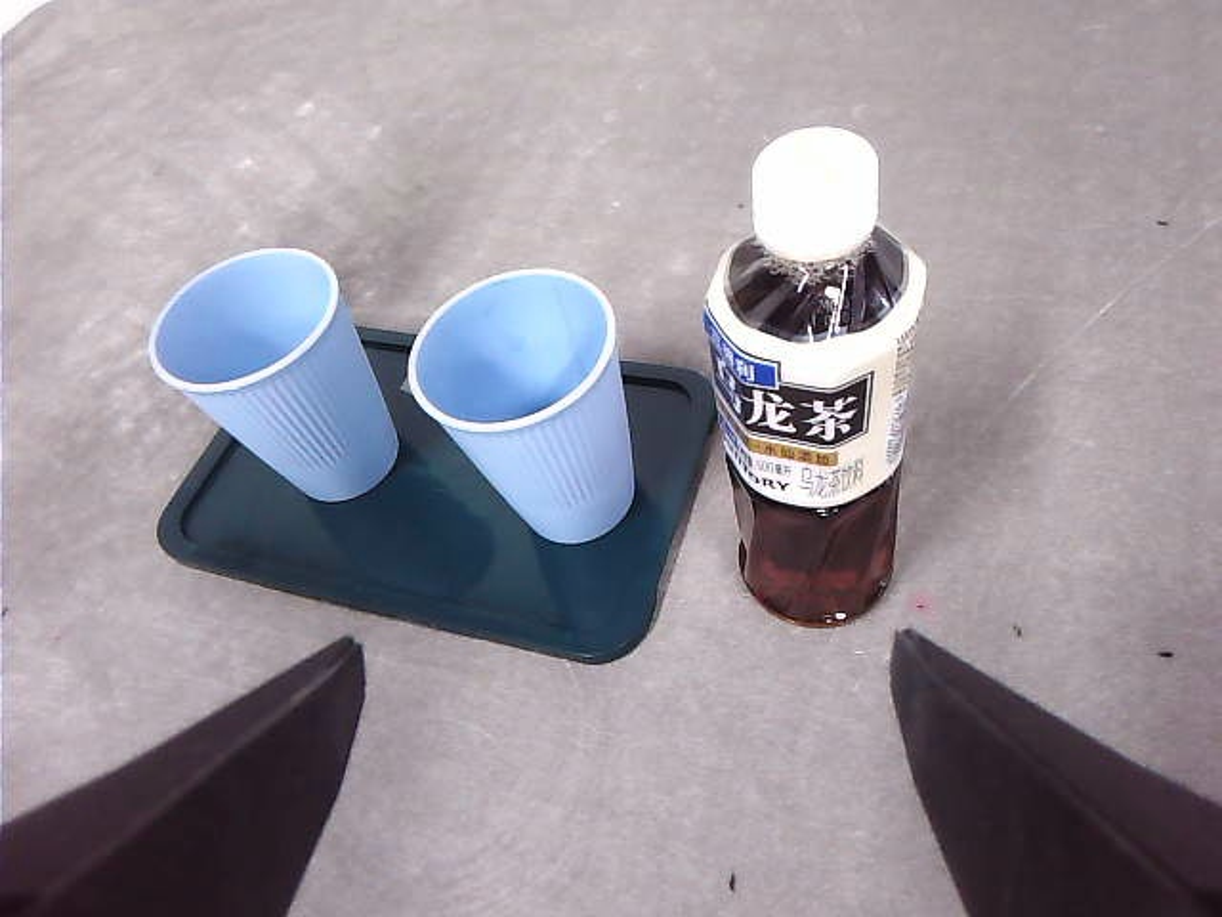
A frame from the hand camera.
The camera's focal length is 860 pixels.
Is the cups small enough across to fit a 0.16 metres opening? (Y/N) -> Y
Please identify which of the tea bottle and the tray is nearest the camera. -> the tea bottle
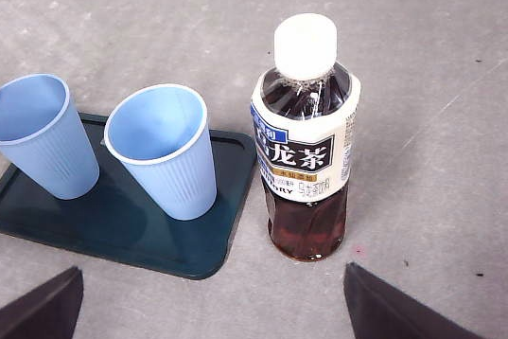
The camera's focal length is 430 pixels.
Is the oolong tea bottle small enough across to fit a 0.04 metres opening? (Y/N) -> N
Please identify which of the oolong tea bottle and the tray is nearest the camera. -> the oolong tea bottle
